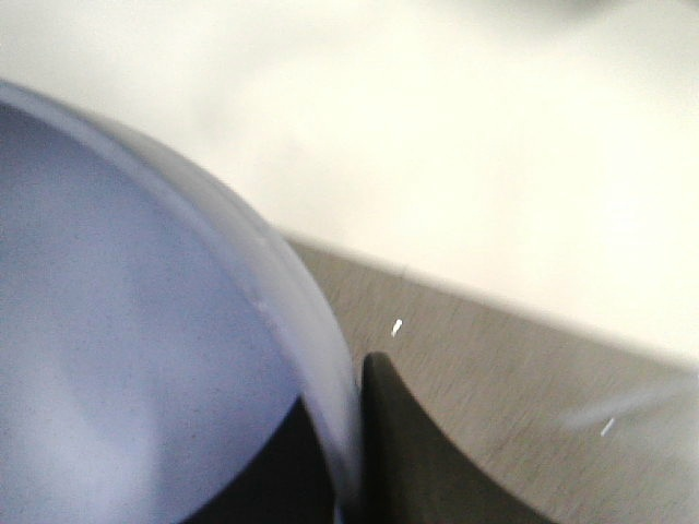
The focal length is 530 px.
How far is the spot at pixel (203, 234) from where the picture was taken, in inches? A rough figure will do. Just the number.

5

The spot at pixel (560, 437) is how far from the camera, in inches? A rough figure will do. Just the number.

19

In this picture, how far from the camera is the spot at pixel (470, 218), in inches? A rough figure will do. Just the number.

17

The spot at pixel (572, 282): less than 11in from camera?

No

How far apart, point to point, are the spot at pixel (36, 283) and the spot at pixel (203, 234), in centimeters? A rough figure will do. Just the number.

7

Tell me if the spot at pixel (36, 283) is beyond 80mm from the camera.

Yes

